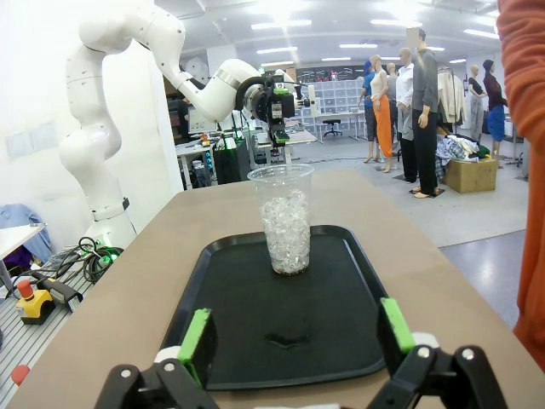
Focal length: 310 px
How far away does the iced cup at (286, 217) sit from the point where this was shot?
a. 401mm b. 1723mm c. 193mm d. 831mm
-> a
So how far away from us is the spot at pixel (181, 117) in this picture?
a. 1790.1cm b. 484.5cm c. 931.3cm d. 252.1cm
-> b
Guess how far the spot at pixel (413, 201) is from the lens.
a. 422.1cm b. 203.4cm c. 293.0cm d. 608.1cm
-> c
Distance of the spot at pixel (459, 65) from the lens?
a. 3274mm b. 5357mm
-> b
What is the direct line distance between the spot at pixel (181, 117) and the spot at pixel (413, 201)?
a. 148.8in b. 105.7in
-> a
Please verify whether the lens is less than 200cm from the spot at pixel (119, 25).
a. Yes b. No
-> a
